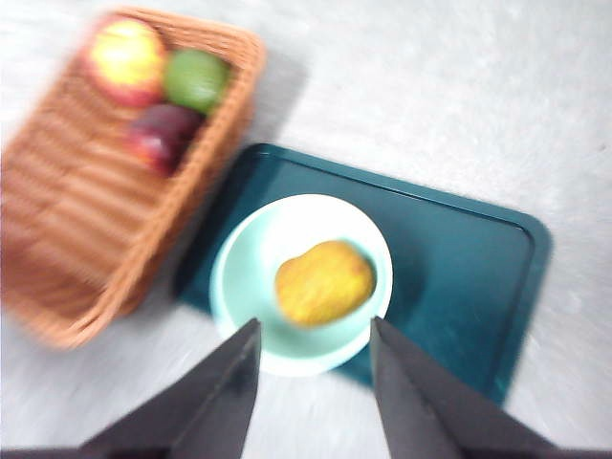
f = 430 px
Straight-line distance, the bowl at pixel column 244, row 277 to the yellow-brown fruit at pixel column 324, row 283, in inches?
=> 2.5 in
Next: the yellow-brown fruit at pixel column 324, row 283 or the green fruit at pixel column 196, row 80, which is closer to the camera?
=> The yellow-brown fruit
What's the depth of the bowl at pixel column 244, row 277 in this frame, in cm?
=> 31.4 cm
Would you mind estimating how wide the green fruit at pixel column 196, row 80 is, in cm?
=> 5.4 cm
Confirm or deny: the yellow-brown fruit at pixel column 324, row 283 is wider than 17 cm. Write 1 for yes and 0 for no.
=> 0
